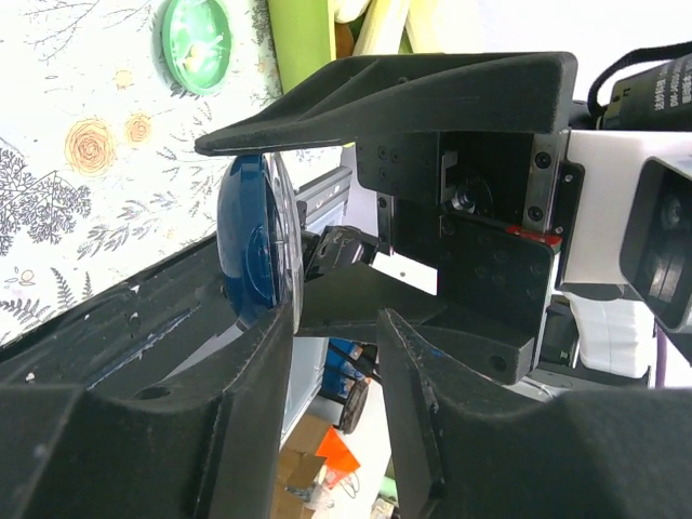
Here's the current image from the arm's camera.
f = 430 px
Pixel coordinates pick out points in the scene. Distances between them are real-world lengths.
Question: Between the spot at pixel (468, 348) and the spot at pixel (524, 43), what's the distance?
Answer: 60.7 centimeters.

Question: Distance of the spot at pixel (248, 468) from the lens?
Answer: 8.5 centimeters.

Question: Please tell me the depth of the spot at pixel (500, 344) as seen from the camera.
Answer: 16.6 centimeters.

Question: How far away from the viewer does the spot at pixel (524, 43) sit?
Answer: 61.3 centimeters.

